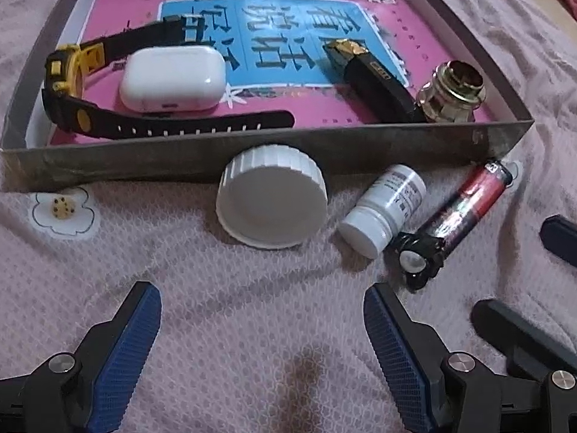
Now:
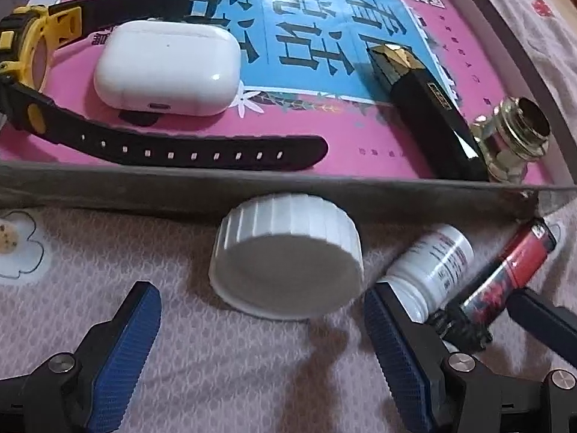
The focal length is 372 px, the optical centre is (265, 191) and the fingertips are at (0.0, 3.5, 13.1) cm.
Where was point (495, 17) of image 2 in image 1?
[440, 3]
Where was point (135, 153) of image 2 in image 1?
[157, 134]
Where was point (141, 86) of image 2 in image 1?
[155, 93]
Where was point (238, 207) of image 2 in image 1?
[231, 161]
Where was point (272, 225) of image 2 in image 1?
[253, 164]
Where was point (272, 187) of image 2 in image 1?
[252, 142]
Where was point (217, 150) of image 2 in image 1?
[213, 126]
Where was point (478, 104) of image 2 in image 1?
[426, 76]
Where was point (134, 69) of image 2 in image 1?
[149, 82]
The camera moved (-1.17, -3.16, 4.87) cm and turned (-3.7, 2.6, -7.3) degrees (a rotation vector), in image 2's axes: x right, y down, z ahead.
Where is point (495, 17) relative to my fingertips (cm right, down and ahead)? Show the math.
In image 1: (440, 3)
Lens distortion: too large to triangulate
Estimated depth ≈ 21.4 cm
Right of the camera ≈ 17.0 cm
Down from the camera ≈ -12.9 cm
From the fingertips = (right, down, depth) - fingertips = (17.0, -12.9, 21.4) - (0.0, 3.5, 13.1) = (17.0, -16.4, 8.3) cm
Would closing now pinch that exact spot? no
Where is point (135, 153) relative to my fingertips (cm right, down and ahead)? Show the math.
In image 1: (157, 134)
Lens distortion: small
Without the rotation = (157, 134) rotated by (3.7, -2.6, 7.3) degrees = (147, 93)
Shift in y = 93 - 153 = -60 px
Pixels from centre = 93 - 191 = -98 px
Depth = (focal length · move down - pixels from centre · move ahead) / shift = (372 · (-3.16) - (-98) · 4.87) / (-60) = (-1175.52 - (-477.26)) / (-60) = -698.26 / (-60) = 11.6 cm
Right of the camera ≈ -4.3 cm
Down from the camera ≈ -1.3 cm
From the fingertips = (right, down, depth) - fingertips = (-4.3, -1.3, 11.6) - (0.0, 3.5, 13.1) = (-4.3, -4.8, -1.5) cm
Would closing now pinch that exact spot? no
